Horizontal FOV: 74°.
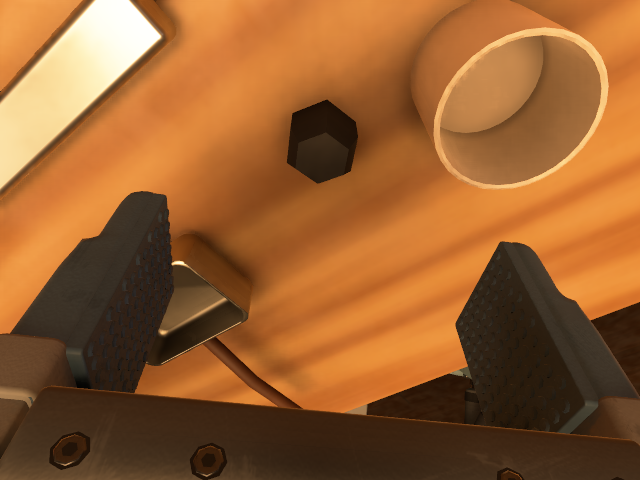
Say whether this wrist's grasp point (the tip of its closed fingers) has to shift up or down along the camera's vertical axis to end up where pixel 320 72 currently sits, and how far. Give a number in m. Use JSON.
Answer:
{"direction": "up", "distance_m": 0.085}

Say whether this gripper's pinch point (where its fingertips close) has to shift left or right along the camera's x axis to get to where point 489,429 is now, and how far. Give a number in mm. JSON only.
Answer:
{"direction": "right", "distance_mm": 24}

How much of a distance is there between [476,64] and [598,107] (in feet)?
0.187

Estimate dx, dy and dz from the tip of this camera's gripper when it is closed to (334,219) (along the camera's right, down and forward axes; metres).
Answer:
(0.006, -0.020, 0.114)

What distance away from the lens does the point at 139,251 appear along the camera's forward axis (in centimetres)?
9.8

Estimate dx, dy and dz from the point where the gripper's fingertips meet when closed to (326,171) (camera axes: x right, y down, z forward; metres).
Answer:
(0.000, -0.040, 0.065)

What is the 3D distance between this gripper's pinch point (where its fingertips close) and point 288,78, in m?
0.106

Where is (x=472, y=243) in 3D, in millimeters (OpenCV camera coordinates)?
(92, 2, 256)

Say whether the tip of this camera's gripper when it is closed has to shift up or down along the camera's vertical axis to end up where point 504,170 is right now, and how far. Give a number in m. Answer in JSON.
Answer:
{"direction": "up", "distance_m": 0.037}

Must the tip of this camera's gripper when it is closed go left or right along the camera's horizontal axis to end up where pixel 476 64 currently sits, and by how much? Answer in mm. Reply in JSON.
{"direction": "right", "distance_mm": 67}

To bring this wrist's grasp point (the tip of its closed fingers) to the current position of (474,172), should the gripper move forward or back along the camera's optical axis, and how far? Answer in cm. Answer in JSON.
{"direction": "forward", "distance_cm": 4.5}

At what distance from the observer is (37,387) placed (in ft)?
0.220

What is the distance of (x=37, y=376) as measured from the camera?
6.8cm

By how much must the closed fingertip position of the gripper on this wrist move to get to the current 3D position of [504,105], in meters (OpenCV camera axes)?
(0.084, -0.072, 0.069)

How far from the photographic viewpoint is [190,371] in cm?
33.8

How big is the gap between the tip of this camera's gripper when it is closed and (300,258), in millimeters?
133

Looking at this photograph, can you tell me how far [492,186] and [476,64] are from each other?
5.9cm

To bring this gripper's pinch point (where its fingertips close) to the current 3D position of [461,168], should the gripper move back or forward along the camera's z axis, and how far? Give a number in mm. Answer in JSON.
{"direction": "forward", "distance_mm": 42}

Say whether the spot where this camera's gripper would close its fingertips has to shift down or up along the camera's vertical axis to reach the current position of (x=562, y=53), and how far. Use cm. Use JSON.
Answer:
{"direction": "up", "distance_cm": 8.1}

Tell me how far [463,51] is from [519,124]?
6.5 cm
